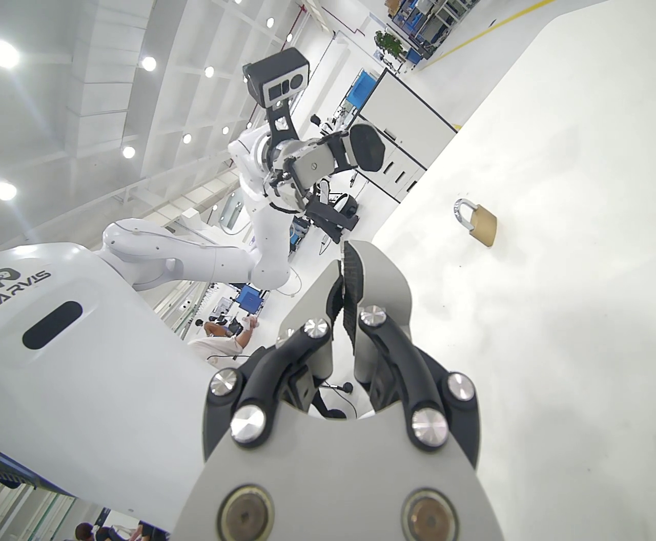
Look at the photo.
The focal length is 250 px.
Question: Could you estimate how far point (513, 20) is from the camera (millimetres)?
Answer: 2557 mm.

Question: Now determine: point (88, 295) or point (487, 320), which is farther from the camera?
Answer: Point (88, 295).

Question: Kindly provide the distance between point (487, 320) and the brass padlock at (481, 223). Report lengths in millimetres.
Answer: 115 mm.

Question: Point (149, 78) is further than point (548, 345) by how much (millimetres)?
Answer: 3188 mm.

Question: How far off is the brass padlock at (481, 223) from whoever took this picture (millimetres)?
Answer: 291 mm.

